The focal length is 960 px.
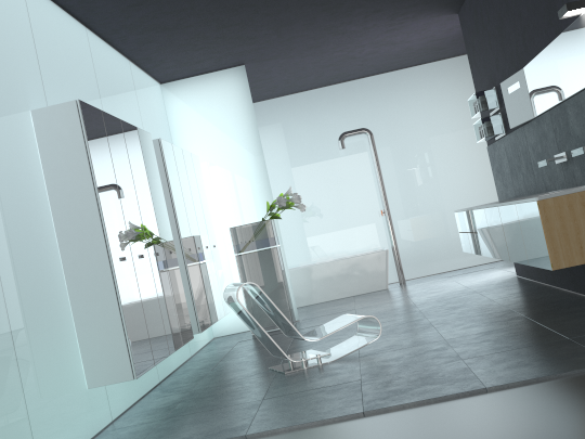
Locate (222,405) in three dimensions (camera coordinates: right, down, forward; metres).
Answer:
(-0.55, 1.46, 7.52)

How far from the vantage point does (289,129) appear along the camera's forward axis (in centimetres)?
1766

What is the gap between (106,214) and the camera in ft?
24.6

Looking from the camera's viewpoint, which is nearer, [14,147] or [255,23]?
[14,147]

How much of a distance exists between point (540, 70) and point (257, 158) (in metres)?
5.38

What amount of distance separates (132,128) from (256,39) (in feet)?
12.0

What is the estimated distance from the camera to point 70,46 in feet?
30.0

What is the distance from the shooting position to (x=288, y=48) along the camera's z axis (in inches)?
529

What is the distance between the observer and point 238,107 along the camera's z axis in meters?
13.8

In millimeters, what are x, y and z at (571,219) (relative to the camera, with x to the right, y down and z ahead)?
(2069, -1, 7217)

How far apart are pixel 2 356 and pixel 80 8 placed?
449cm

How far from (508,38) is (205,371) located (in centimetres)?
489

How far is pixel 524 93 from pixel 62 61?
188 inches

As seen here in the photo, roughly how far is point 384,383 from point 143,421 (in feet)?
6.47

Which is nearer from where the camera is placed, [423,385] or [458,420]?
[458,420]

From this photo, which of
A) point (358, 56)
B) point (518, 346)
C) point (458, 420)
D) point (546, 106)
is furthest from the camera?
point (358, 56)

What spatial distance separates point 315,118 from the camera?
57.8 feet

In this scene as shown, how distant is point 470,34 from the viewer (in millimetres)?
13001

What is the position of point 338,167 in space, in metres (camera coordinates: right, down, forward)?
(0.84, -0.95, 17.60)

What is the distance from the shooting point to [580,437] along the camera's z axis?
452 centimetres

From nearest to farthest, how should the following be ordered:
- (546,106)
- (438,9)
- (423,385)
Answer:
(423,385) < (546,106) < (438,9)

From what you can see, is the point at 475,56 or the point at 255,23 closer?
the point at 255,23

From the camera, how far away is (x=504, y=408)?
5.47 m
